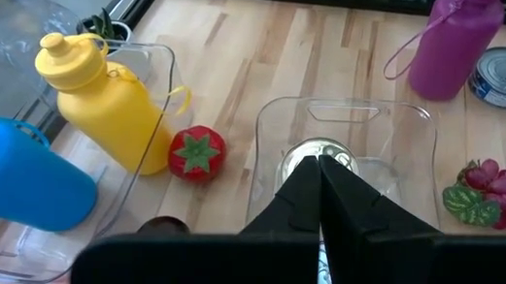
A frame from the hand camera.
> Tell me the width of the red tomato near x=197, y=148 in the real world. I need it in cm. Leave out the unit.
5.9
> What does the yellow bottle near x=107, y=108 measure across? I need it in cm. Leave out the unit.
6.8
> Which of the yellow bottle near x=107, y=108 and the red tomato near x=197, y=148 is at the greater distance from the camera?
red tomato
